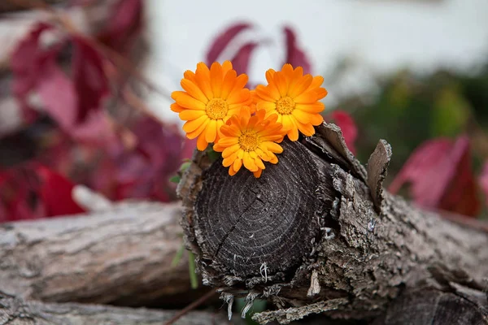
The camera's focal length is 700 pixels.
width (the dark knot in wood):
9 centimeters
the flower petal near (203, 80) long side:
2 centimeters
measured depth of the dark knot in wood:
44 centimeters
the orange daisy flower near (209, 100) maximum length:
5 centimeters
